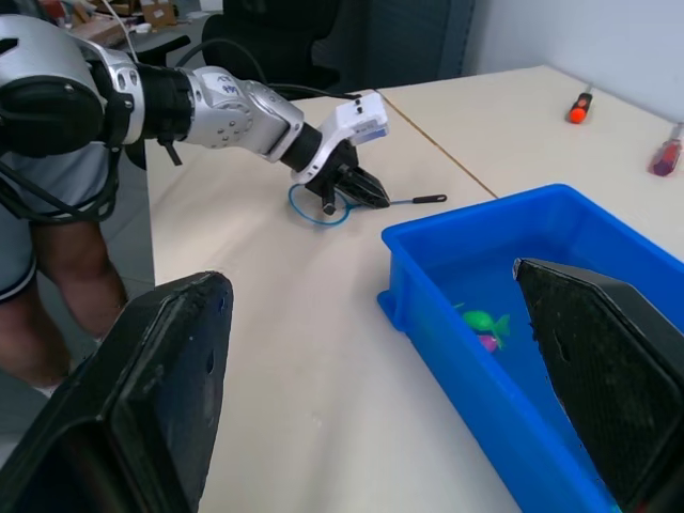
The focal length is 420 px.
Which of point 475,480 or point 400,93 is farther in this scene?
point 400,93

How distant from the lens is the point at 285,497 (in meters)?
0.261

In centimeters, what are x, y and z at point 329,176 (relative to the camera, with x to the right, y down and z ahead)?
(-1.2, -8.1, 45.0)

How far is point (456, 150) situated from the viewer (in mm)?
597

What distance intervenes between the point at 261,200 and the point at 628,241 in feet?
1.208

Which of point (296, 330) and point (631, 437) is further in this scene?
point (296, 330)

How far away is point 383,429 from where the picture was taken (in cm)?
29.3

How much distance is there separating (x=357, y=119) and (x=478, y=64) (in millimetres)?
775

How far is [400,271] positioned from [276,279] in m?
0.142

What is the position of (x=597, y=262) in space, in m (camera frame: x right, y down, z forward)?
(0.227, 0.009, 0.369)

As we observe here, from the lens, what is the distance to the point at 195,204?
49.1 cm

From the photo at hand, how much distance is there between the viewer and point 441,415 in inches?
11.76

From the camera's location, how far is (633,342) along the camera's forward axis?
6.1 cm

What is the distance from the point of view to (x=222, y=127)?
37.3 centimetres

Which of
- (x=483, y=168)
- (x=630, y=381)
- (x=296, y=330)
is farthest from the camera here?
(x=483, y=168)

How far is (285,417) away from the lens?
0.301 m

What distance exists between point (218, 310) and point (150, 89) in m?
0.305

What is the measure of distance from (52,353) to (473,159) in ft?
2.801

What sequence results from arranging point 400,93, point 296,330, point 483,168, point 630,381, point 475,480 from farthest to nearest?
point 400,93, point 483,168, point 296,330, point 475,480, point 630,381

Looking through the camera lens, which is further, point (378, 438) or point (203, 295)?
point (378, 438)

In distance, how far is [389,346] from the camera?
0.343 meters

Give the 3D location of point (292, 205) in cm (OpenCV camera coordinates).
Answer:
(-5.7, -5.4, 48.9)

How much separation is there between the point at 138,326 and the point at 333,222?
0.405m
